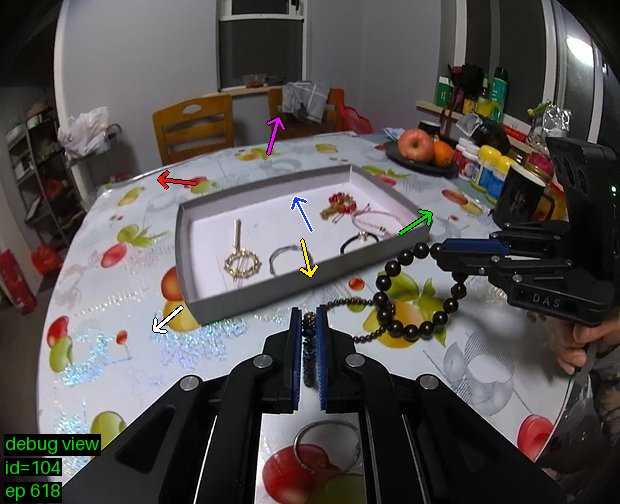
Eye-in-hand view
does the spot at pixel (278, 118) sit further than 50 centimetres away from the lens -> yes
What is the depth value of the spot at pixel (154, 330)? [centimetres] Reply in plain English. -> The camera sees the spot at pixel (154, 330) at a depth of 19.3 centimetres.
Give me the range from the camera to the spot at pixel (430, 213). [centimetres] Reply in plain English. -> The spot at pixel (430, 213) is at a depth of 36.1 centimetres.
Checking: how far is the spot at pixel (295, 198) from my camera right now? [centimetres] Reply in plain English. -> Seen from the camera, the spot at pixel (295, 198) lies at a depth of 36.9 centimetres.
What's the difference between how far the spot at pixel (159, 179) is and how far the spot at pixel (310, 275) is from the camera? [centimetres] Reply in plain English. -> The extra depth of the spot at pixel (159, 179) over the spot at pixel (310, 275) is 23.6 centimetres.
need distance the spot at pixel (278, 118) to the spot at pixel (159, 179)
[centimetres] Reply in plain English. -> From the spot at pixel (278, 118) to the spot at pixel (159, 179) it is 85.0 centimetres.
